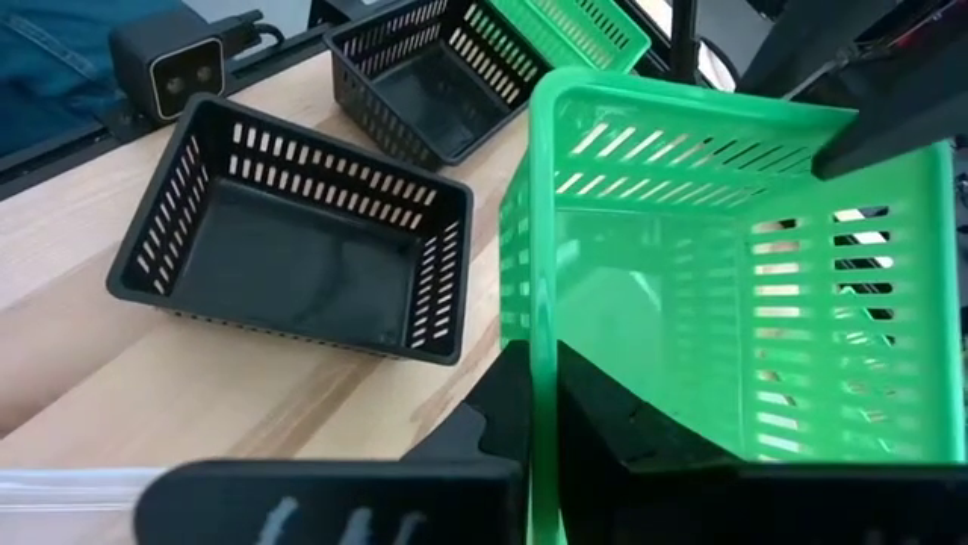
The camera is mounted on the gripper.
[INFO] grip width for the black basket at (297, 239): 10.6 cm.
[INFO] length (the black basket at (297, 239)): 15.0 cm.
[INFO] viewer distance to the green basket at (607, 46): 46.9 cm.
